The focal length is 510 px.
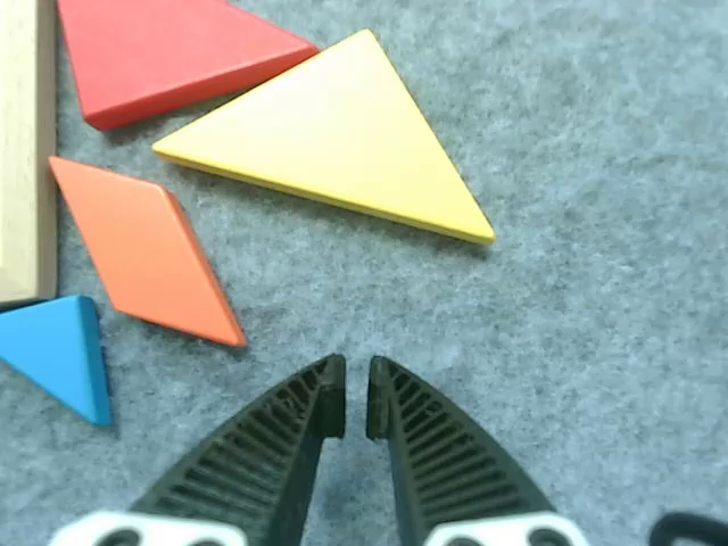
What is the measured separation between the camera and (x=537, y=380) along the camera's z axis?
134 mm

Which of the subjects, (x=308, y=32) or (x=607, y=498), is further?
(x=308, y=32)

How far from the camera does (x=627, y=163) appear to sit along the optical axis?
14.1 cm

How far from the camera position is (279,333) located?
138 millimetres

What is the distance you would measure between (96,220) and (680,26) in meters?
0.17

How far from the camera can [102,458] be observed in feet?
0.44

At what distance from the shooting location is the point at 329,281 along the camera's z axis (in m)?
0.14

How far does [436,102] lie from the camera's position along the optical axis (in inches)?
5.79

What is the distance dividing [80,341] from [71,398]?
0.047 feet

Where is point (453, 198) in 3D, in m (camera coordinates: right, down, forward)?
(0.020, -0.020, 0.133)

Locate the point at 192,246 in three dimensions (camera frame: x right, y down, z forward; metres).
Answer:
(-0.048, -0.007, 0.134)

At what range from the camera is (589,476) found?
0.13 metres

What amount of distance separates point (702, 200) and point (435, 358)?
84 millimetres

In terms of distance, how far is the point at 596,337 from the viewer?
0.445 ft
